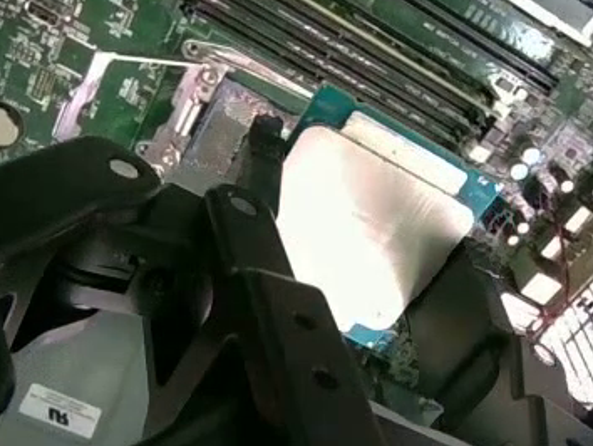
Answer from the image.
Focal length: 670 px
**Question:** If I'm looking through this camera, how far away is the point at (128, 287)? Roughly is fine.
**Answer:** Depth: 10 cm.

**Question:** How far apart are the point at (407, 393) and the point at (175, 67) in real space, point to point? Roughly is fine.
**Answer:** Close to 22 cm.

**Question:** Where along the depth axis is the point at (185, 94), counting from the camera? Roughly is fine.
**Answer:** Somewhere near 30 cm.

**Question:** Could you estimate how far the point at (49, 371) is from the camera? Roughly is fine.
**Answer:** It's roughly 28 cm from the lens.

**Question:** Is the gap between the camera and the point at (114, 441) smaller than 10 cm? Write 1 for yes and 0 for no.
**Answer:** 0

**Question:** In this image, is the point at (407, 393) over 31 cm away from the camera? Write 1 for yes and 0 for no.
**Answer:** 1

